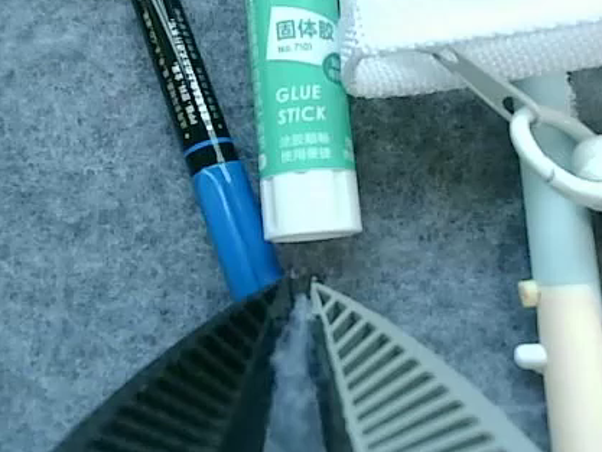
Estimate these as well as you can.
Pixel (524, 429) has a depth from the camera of 13.6 cm.
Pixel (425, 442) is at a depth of 8.9 cm.
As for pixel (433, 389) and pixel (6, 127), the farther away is pixel (6, 127).
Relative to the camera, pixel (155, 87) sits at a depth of 15.3 cm.
